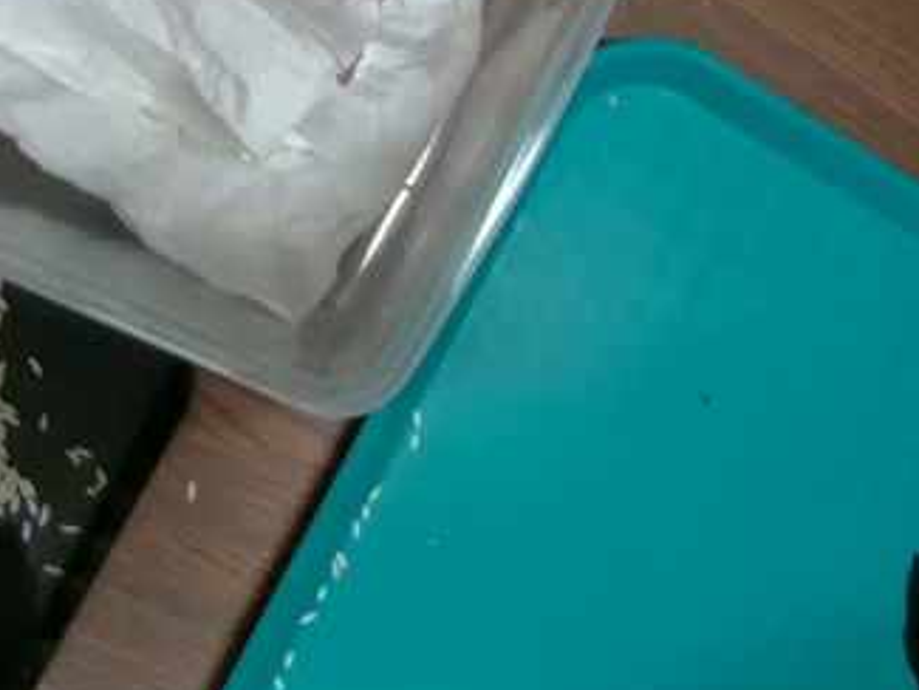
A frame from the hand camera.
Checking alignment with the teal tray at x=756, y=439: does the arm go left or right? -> Right.
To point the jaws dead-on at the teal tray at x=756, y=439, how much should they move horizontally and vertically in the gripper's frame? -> Go 109 mm right and 151 mm down.
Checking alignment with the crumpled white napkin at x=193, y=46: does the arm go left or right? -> Left.
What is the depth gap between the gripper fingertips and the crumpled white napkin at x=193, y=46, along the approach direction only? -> 177 mm along the approach axis.
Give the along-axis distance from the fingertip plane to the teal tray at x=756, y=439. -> 215 mm ahead.
